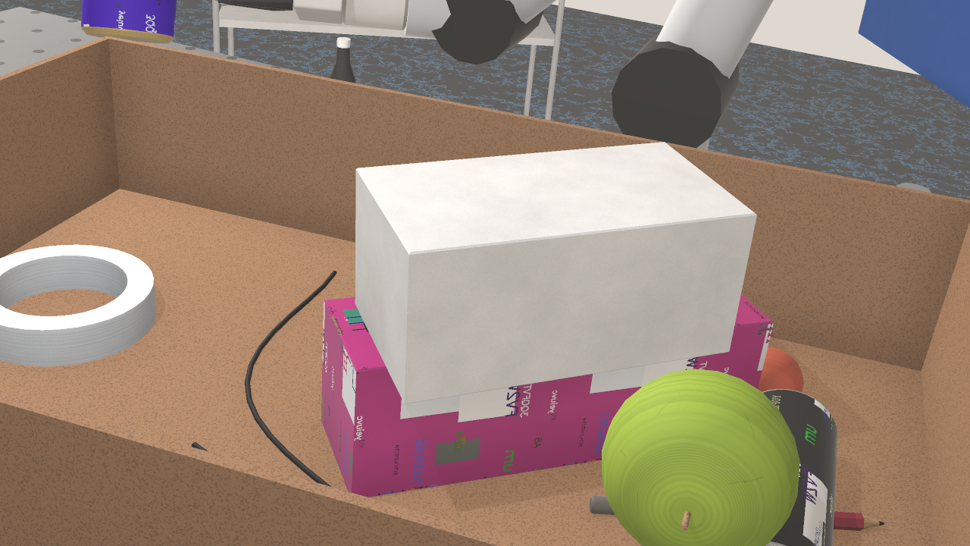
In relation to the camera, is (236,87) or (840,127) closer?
(236,87)

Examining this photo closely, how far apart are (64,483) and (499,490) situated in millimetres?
227

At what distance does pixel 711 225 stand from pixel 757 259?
0.218m

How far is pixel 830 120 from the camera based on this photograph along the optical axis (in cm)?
396.3

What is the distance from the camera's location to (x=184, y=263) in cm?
73.4

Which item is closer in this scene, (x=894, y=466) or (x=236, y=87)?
(x=894, y=466)

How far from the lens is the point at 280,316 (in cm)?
68.4

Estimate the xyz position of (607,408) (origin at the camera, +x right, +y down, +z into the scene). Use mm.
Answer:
(64, 70, 563)

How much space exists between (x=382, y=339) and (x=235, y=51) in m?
3.761

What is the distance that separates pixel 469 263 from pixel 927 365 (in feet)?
1.191

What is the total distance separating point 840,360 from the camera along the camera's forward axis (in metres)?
0.697

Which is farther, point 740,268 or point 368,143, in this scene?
point 368,143

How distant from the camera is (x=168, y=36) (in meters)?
0.896

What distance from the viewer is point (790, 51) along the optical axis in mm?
4787

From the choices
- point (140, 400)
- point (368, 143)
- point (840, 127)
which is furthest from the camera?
point (840, 127)

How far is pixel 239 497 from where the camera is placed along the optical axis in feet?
1.209

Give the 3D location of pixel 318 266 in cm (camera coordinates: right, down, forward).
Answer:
(-11.5, -0.4, 74.8)

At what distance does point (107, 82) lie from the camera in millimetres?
788

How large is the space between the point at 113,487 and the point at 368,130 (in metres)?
0.401

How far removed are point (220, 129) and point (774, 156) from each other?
3.025m

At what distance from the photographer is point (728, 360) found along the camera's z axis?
578mm

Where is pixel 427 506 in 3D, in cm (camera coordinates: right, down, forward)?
(-2.9, 11.5, 53.4)

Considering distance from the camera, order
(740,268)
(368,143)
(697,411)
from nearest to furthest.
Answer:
1. (697,411)
2. (740,268)
3. (368,143)
